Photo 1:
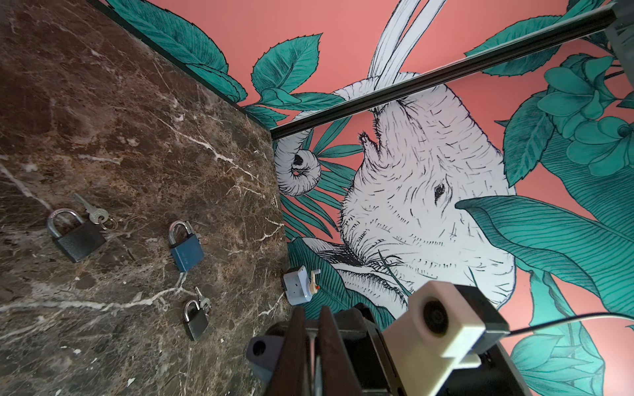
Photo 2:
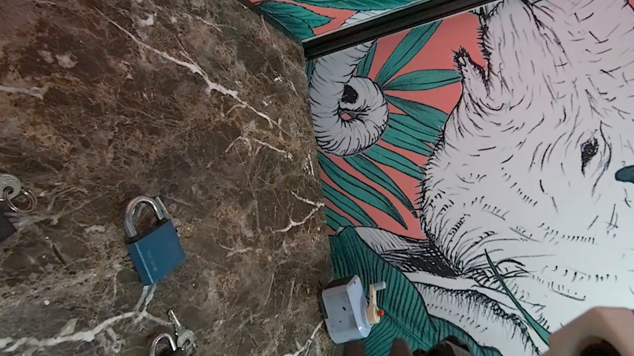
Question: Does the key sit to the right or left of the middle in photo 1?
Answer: left

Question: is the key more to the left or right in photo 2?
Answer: left

